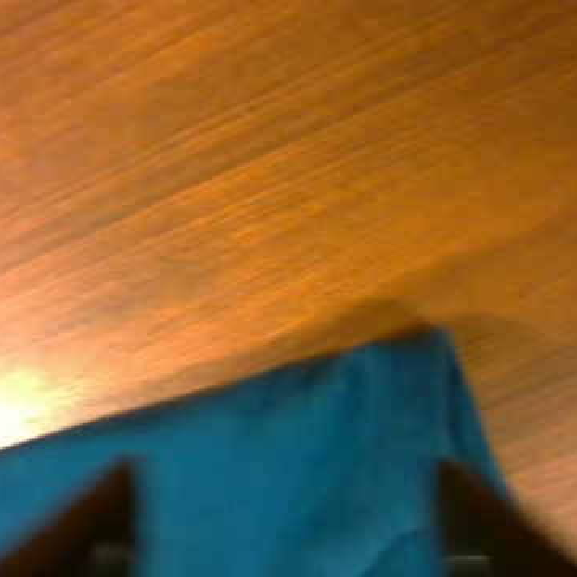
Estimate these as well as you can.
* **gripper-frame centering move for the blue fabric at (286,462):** 1 cm left, 10 cm down.
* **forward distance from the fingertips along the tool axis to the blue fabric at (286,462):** 11 cm.
